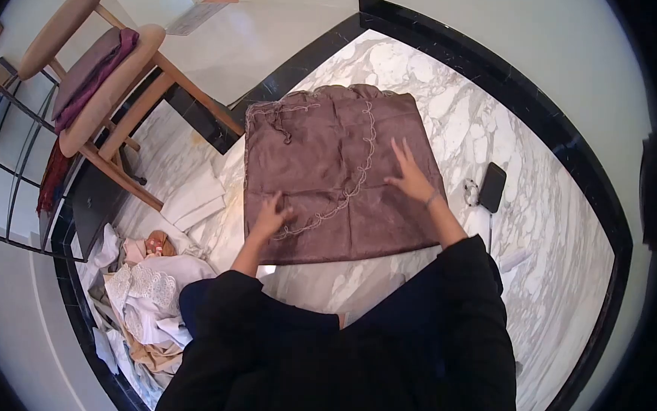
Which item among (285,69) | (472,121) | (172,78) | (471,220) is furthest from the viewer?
(285,69)

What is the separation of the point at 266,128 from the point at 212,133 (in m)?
0.585

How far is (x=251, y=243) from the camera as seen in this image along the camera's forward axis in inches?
18.62

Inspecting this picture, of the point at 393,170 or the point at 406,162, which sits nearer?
the point at 406,162

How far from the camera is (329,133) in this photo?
2.269ft

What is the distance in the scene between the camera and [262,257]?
602mm

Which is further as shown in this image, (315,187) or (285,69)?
(285,69)

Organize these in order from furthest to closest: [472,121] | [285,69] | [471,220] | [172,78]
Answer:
1. [285,69]
2. [472,121]
3. [471,220]
4. [172,78]

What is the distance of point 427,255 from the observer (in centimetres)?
58.9

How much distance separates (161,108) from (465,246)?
1321mm

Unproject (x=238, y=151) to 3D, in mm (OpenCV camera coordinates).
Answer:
(-303, -184, 724)

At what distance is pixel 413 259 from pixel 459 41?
1009 mm

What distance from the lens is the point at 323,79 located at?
2.521 ft

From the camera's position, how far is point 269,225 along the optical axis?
1.692 ft

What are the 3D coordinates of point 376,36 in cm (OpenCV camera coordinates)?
(23.5, -75.1, 82.0)

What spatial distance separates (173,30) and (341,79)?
1.947 metres

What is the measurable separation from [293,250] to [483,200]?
1.942 ft

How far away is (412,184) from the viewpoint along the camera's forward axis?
0.492m

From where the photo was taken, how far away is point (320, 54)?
81.0 centimetres

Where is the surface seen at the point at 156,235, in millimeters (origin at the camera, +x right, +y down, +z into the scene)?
(-564, 108, 602)

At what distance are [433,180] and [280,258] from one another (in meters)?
0.480

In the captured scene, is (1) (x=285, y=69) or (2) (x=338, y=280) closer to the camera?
(2) (x=338, y=280)

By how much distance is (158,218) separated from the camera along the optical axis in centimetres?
63.2
